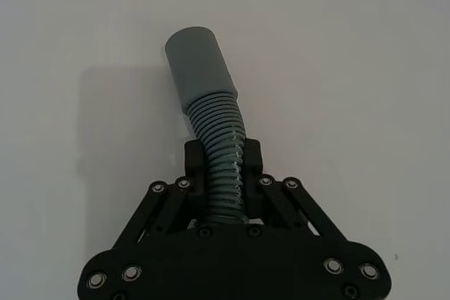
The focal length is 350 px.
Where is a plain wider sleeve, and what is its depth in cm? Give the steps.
Location: (198, 60)
Opposite edges: (172, 74), (222, 59)
Size in the image = sqrt((222 - 172)^2 + (74 - 59)^2) = 52 px
Physical size ≈ 2.7 cm
Depth = focal length * physical size / size in the image = 350 * 2.7 / 52 = 18.2 cm
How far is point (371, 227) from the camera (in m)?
0.195
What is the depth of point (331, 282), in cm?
9.9
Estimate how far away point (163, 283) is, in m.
0.105
